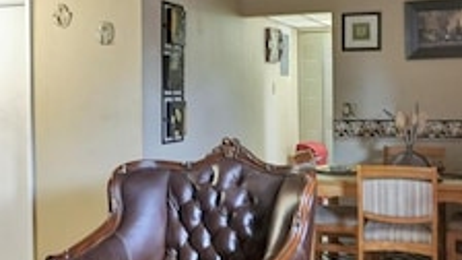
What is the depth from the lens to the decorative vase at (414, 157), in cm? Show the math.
Opposite edges: (390, 158), (431, 160)
True size across the view ≈ 28.5 cm
Size in pixels = sqrt((431 - 390)^2 + (160 - 158)^2) = 41 px
Focal length ≈ 620 px
Depth = focal length * true size / size in pixels = 620 * 28.5 / 41 = 431.0 cm
